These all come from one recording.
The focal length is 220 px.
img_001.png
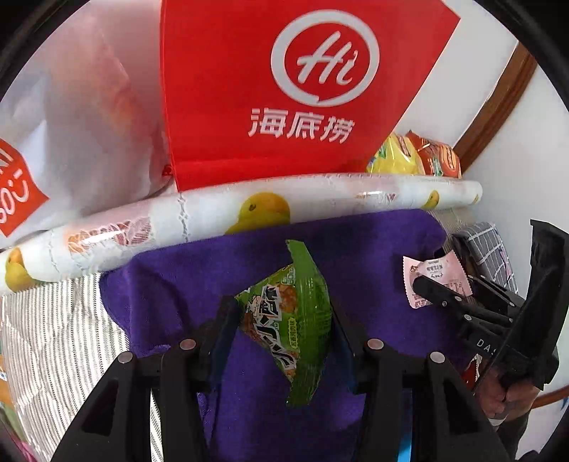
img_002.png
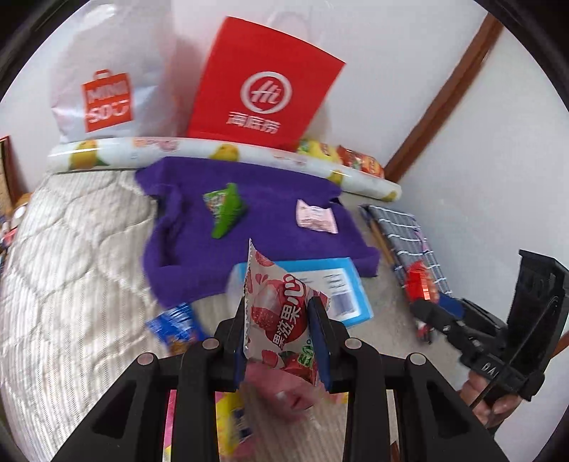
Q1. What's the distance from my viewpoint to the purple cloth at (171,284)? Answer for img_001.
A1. Approximately 150mm.

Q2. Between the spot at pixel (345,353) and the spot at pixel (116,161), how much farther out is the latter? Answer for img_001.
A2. Approximately 48mm.

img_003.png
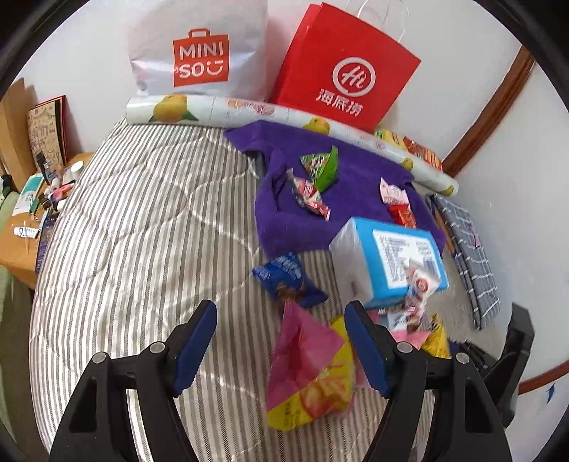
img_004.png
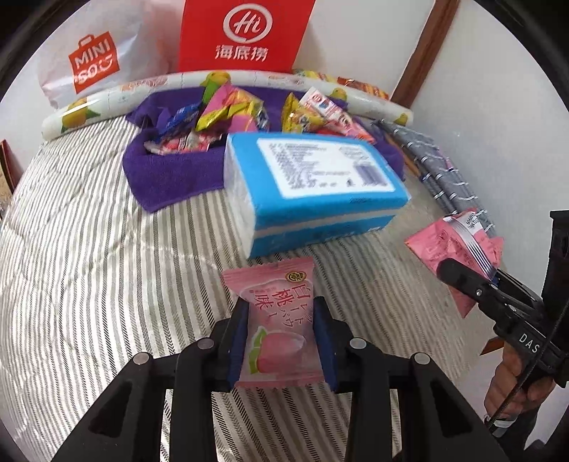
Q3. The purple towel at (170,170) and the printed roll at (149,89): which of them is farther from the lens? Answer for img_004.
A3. The printed roll.

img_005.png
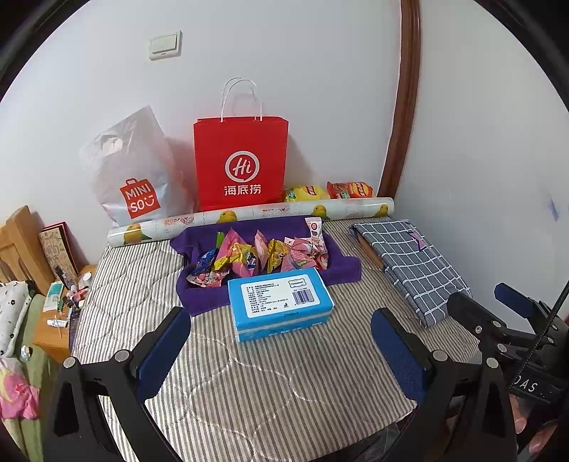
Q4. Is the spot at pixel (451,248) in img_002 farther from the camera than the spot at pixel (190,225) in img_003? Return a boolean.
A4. True

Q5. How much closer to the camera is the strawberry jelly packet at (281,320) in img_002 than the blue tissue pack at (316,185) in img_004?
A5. 37mm.

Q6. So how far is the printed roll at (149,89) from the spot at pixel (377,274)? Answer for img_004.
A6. Approximately 396mm.

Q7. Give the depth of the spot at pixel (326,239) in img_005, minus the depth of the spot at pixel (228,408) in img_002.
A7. 372mm.

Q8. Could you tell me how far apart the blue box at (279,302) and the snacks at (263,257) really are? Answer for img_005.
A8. Approximately 119mm.

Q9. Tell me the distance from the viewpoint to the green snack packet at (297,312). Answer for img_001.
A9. Approximately 95mm.

